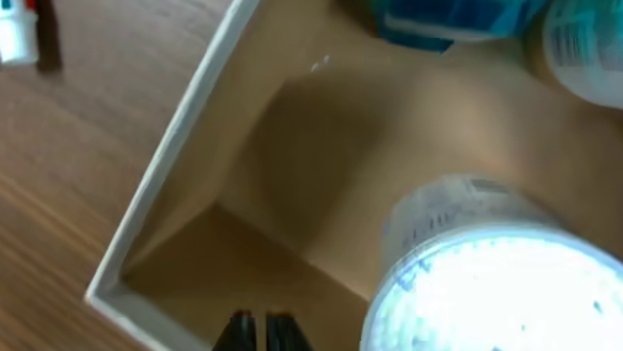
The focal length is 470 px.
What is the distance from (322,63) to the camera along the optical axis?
0.202 meters

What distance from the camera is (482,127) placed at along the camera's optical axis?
0.200m

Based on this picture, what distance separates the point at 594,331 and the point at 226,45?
0.390 feet

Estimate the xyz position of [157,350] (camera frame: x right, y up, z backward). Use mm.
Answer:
(-44, -50, -132)

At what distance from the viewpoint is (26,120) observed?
0.236m

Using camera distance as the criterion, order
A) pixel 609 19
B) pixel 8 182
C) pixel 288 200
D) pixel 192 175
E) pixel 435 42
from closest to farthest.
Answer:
pixel 609 19 < pixel 192 175 < pixel 435 42 < pixel 288 200 < pixel 8 182

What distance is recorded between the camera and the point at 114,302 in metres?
0.133

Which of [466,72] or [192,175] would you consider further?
[466,72]

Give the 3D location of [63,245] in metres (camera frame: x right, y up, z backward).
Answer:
(-0.136, -0.038, -0.250)

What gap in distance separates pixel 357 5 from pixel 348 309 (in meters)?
0.130

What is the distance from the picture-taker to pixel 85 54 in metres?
0.222

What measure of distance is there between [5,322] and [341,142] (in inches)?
9.02

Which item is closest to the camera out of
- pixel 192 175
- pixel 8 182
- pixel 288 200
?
pixel 192 175

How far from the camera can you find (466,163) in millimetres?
204

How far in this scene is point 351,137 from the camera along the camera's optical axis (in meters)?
0.209

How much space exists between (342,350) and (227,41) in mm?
123

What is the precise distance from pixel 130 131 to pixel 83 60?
42 mm

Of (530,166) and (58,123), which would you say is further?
(58,123)

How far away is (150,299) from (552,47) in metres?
0.151

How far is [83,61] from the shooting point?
0.732 feet

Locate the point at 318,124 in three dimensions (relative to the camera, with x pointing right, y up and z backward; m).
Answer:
(0.002, 0.023, -0.209)

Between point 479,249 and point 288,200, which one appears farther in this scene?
point 288,200

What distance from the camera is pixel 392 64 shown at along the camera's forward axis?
0.199 m
